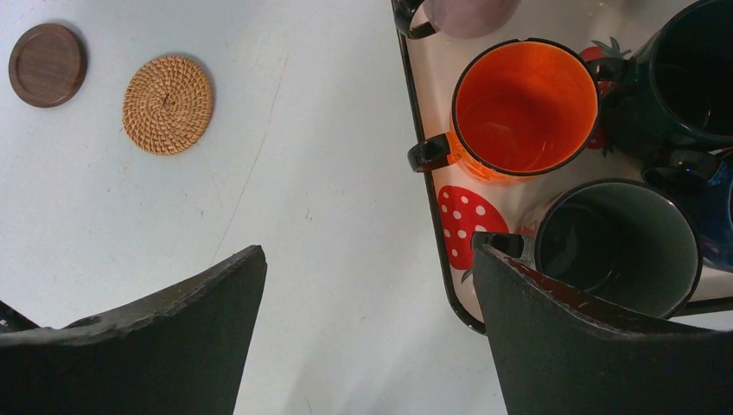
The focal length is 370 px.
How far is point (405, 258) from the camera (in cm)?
32.4
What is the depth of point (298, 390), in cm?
33.4
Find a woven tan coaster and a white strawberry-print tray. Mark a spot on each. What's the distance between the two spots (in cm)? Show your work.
Woven tan coaster: pixel (168, 97), depth ≈ 36.6 cm
White strawberry-print tray: pixel (602, 28), depth ≈ 30.7 cm
Difference in the image plane ≈ 39.5 cm
Depth difference = 36.6 - 30.7 = 5.9 cm
Distance = sqrt(difference in the image plane^2 + depth difference^2) = sqrt(39.5^2 + 5.9^2) = 39.9 cm
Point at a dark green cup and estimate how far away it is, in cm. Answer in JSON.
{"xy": [688, 103], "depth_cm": 27.8}
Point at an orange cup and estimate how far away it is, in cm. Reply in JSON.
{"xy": [525, 95], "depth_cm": 29.0}
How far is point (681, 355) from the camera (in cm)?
4.9
